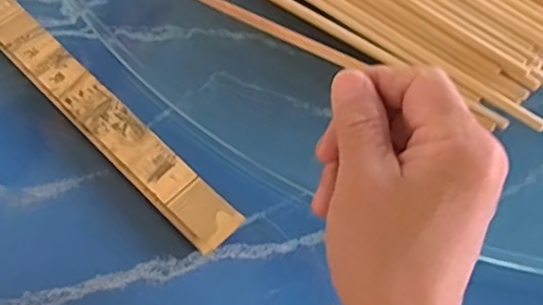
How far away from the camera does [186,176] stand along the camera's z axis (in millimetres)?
406

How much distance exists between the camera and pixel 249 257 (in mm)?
405

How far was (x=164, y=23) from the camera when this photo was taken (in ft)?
1.558

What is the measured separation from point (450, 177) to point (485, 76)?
20.7 cm

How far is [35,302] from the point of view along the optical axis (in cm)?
37.1

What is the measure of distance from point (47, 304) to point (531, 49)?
367mm

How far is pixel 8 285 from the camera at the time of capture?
37.6cm

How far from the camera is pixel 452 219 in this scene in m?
0.260

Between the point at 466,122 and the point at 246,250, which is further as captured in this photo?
the point at 246,250

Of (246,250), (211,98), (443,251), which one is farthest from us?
(211,98)

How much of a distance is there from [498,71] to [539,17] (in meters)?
0.048

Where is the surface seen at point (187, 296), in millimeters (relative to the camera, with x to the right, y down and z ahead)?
(-54, 92, 387)

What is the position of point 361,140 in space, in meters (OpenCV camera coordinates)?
(0.039, -0.005, 0.279)

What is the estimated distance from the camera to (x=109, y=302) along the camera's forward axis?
377 mm

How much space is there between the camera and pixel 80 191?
0.409 m

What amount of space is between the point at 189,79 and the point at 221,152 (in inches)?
2.50

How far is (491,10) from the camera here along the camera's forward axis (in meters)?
0.457

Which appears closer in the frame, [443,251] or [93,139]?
[443,251]

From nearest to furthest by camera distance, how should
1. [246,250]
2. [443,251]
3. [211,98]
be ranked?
[443,251]
[246,250]
[211,98]

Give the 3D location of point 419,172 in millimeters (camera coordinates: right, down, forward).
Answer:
(62, 9, 267)

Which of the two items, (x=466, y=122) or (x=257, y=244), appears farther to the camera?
(x=257, y=244)

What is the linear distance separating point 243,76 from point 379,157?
0.209 metres

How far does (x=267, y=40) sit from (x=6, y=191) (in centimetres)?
22.5
